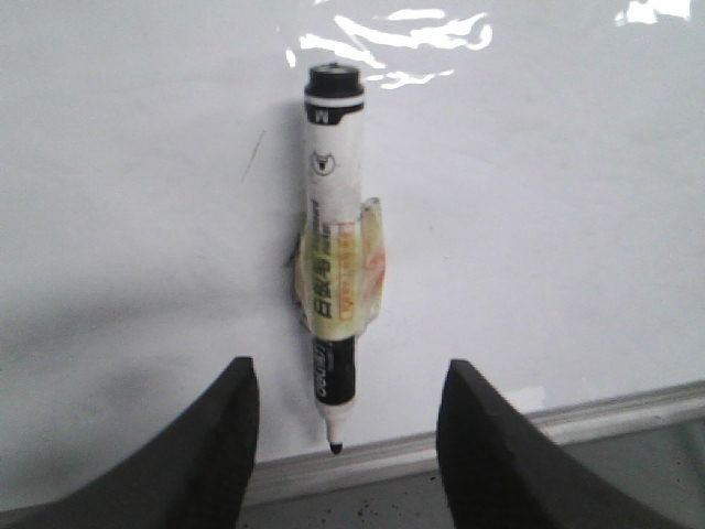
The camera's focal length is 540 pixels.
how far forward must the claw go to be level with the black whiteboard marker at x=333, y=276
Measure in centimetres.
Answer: Around 4.9 cm forward.
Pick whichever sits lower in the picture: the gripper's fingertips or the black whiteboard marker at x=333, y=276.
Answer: The gripper's fingertips are lower in the picture.
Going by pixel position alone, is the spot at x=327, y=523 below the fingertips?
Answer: Yes.
